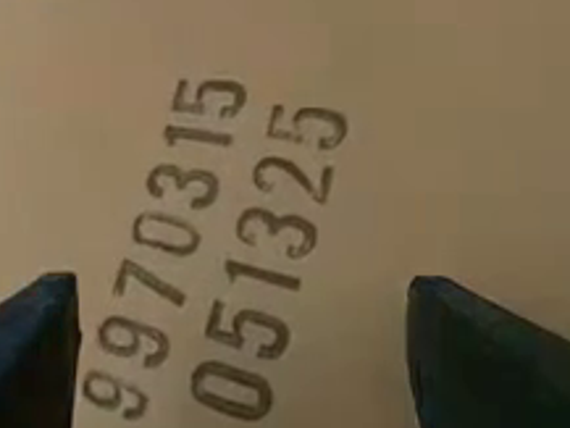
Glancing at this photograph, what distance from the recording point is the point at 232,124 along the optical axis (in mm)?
136

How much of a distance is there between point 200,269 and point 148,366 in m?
0.02

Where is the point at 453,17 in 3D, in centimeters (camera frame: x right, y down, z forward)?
(2.4, -2.9, 12.9)

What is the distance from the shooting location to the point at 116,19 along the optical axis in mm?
148

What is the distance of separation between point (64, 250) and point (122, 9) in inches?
1.75

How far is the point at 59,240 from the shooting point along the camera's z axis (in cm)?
14.1

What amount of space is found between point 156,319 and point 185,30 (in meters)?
0.05

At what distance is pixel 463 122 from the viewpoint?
0.410ft

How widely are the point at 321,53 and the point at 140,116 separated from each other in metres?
0.03

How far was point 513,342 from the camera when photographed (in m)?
0.09

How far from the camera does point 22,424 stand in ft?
0.25

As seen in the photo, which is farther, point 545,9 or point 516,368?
point 545,9

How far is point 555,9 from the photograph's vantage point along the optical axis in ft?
0.41

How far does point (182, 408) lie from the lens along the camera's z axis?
128 millimetres

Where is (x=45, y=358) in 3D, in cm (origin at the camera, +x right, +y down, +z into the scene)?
(-2.4, 1.5, 8.4)

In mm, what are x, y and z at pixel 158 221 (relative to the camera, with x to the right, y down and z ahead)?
(-21, 1, 136)

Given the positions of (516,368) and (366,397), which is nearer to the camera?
(516,368)

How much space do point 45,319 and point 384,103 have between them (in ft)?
0.21

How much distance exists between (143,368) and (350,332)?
3.3 centimetres

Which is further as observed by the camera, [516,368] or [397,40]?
[397,40]

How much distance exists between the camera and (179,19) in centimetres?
14.4
